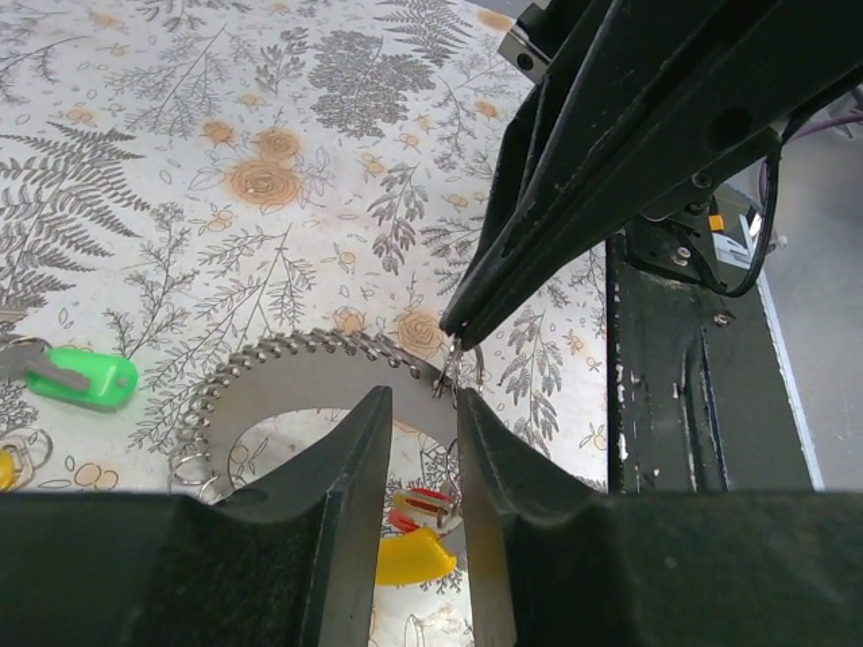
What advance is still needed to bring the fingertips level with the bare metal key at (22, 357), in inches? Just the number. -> 2.1
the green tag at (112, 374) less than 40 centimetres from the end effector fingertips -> yes
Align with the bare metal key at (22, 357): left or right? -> left
